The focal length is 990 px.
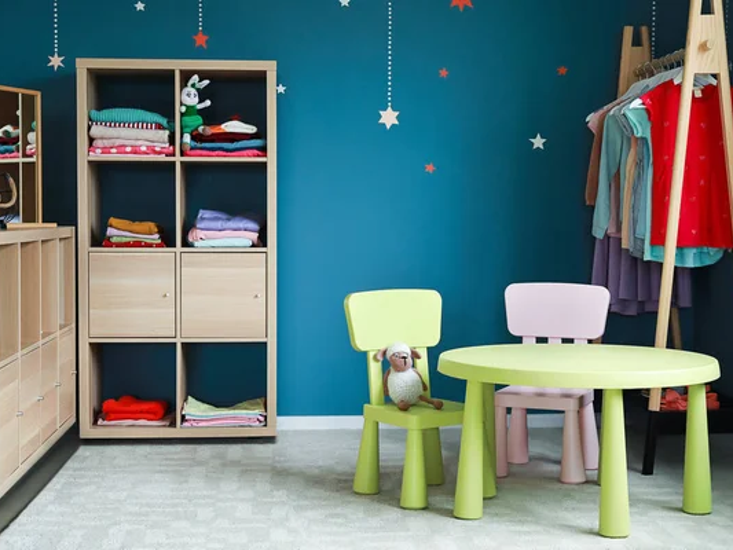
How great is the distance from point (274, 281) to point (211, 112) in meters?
0.90

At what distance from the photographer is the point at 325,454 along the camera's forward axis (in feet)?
13.5

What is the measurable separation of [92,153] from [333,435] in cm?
164

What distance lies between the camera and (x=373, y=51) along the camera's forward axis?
455 cm

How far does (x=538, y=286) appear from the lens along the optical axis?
12.8ft

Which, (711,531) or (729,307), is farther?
(729,307)

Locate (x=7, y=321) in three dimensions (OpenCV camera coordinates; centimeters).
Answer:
(-126, 16, 346)

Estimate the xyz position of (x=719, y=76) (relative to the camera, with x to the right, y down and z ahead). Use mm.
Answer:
(1342, -755, 3749)

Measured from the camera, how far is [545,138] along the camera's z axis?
4625 mm

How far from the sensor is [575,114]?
15.2 ft

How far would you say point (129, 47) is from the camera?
448 cm

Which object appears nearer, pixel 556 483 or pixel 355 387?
pixel 556 483

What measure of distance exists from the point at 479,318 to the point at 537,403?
1.09 meters

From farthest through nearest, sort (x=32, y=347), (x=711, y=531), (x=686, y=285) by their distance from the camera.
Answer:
(x=686, y=285), (x=32, y=347), (x=711, y=531)

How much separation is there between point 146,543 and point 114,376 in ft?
5.69

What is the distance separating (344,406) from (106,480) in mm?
1300

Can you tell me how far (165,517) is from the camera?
3210 mm

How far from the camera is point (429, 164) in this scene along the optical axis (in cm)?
460

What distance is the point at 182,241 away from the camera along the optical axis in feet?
14.6

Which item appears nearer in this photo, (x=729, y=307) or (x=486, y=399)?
(x=486, y=399)

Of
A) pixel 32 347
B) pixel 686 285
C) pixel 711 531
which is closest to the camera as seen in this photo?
pixel 711 531

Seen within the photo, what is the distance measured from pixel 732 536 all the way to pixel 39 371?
2.50m

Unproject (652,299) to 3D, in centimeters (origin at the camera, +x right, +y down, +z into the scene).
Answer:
(124, 10, 426)
